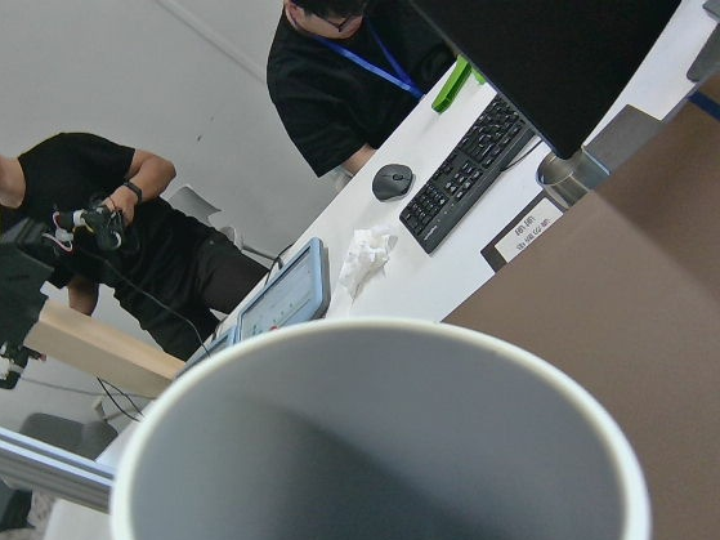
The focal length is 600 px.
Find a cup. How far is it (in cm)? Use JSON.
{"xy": [385, 503], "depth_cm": 14.9}
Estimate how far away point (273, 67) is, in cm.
142.3
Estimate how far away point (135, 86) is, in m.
2.331
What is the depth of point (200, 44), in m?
2.278
